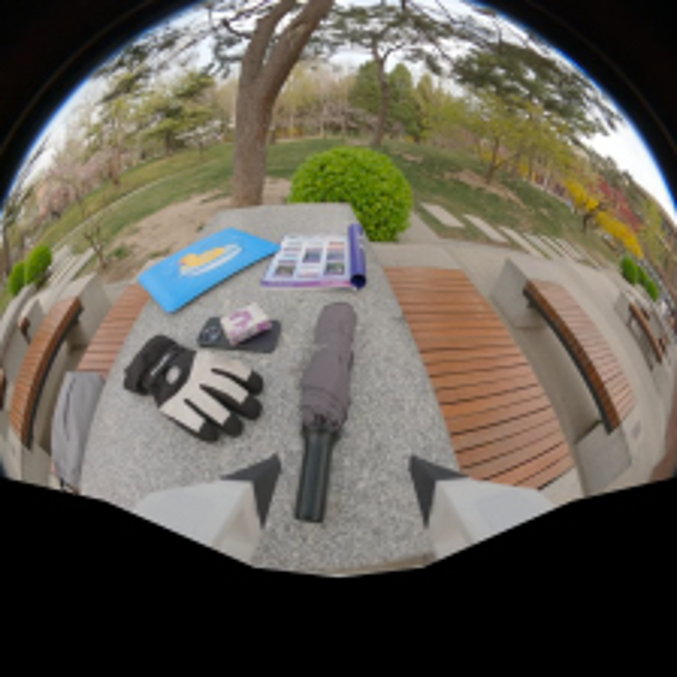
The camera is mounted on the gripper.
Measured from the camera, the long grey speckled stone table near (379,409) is 36.1 centimetres away.
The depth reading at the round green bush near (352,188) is 165.0 centimetres.
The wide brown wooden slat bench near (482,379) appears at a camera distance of 82.9 centimetres.
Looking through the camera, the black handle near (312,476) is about 25.8 centimetres away.
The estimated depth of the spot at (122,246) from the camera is 232.7 centimetres.
